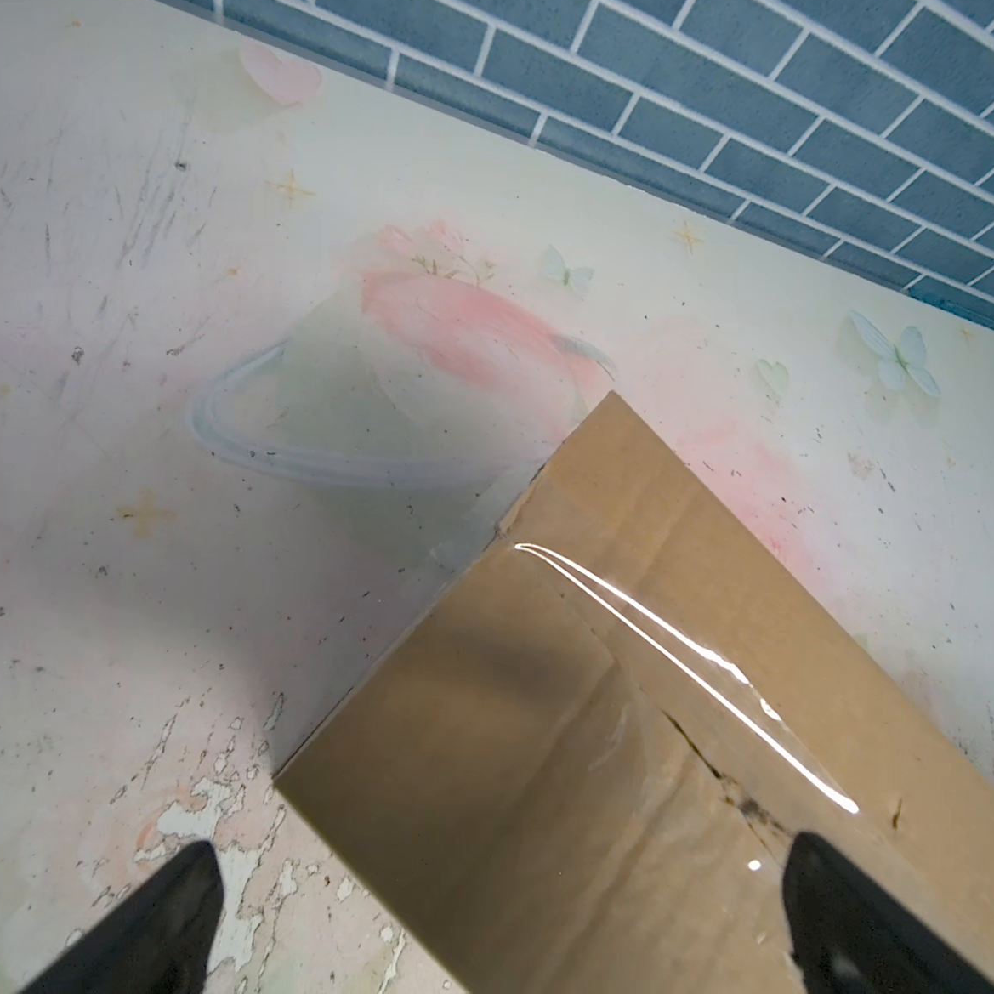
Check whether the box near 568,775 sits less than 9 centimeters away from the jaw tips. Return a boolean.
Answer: true
